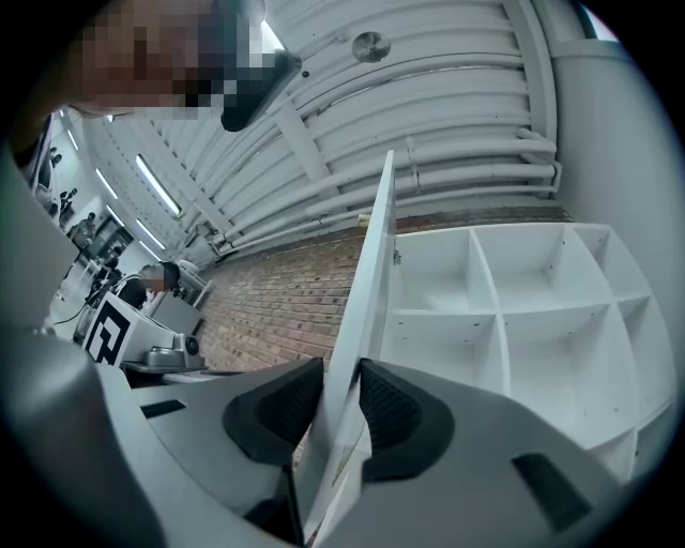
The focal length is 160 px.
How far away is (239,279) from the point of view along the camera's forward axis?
5.857 feet

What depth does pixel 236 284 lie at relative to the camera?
1.749 metres

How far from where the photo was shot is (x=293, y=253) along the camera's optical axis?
1.581 meters

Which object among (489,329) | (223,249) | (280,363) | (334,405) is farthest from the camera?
(223,249)

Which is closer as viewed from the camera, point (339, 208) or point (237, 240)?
point (339, 208)

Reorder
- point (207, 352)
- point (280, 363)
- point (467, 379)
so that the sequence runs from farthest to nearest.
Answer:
1. point (207, 352)
2. point (280, 363)
3. point (467, 379)

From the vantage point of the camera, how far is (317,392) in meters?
0.093

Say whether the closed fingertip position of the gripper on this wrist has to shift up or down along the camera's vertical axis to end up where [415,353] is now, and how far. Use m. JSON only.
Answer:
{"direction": "down", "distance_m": 0.230}

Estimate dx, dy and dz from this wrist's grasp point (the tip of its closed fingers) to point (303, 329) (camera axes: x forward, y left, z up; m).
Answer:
(0.806, 0.221, -0.260)

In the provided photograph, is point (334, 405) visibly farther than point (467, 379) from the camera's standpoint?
No

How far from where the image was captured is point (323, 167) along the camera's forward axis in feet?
4.347

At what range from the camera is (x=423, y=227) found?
1065 mm

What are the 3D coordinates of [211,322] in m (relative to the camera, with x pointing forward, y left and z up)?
(1.456, 1.439, -0.512)

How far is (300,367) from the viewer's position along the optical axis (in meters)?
0.086

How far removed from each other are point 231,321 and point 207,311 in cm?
79.5

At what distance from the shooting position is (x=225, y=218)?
226.4 cm

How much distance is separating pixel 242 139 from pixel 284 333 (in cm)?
196.8

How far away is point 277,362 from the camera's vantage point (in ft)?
2.721

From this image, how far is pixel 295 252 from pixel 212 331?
47.32 inches

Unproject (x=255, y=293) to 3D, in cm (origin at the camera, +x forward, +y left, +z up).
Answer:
(140.2, 81.4, -16.5)

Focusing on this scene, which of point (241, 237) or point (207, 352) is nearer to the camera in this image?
point (207, 352)

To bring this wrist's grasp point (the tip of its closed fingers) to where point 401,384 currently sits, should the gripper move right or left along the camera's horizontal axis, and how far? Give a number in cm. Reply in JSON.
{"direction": "right", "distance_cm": 3.6}

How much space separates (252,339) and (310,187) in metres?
1.246

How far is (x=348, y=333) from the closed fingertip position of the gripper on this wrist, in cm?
1.8

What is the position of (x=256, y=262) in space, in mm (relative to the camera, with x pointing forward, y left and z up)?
(1869, 1069, 168)

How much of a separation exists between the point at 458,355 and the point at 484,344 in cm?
13.5

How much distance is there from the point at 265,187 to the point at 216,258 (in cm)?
186.7
